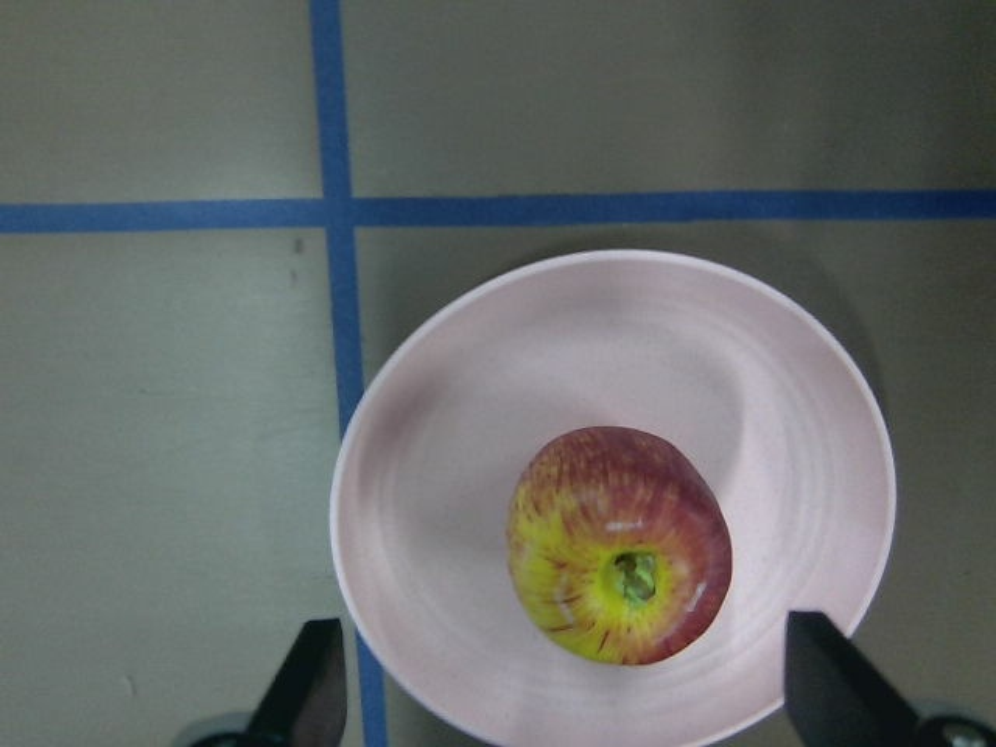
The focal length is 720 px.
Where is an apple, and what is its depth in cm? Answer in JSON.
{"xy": [620, 551], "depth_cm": 20.8}
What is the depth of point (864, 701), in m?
0.113
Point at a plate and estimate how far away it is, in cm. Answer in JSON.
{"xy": [673, 346], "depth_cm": 25.7}
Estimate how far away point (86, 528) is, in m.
0.283
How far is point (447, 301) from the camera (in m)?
0.258
